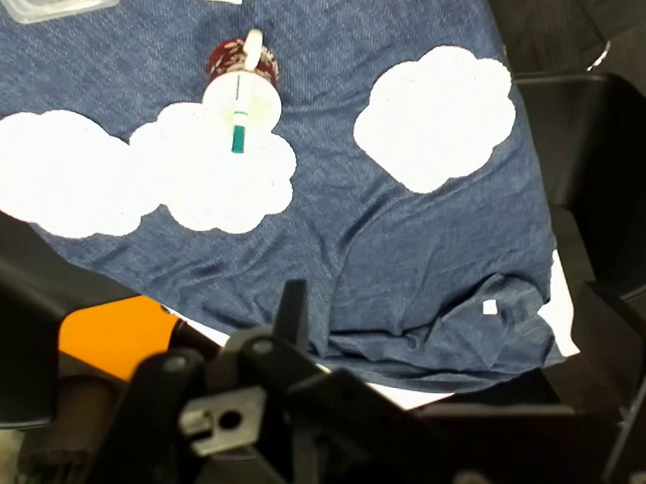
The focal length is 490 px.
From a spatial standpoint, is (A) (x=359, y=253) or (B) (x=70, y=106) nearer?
(B) (x=70, y=106)

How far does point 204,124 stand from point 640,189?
87.1cm

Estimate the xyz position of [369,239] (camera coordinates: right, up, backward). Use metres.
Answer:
(0.088, 0.005, -0.939)

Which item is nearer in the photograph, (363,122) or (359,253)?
(363,122)

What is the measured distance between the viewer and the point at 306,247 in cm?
93.0

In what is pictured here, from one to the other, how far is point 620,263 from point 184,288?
0.927 m

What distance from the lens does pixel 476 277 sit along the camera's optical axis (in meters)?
1.049

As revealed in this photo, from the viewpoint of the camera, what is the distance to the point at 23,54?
2.042 feet

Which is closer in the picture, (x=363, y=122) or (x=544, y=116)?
(x=363, y=122)

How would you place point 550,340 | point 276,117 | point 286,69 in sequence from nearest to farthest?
1. point 276,117
2. point 286,69
3. point 550,340

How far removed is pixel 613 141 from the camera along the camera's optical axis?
1046 millimetres

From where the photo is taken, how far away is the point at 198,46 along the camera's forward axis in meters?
0.638

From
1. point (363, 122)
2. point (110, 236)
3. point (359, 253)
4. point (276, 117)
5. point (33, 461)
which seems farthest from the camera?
point (33, 461)

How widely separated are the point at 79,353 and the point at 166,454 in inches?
77.69

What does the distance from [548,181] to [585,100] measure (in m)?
0.219

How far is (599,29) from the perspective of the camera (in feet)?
4.724

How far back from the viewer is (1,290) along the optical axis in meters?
1.254

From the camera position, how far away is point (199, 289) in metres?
0.970

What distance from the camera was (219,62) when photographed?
606mm

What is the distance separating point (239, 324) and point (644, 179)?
0.887 m

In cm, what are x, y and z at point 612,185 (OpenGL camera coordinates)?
(64.5, 12.5, -107.2)

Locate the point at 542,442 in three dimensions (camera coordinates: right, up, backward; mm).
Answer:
(39, -36, -86)

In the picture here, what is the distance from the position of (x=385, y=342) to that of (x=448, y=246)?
0.978 ft
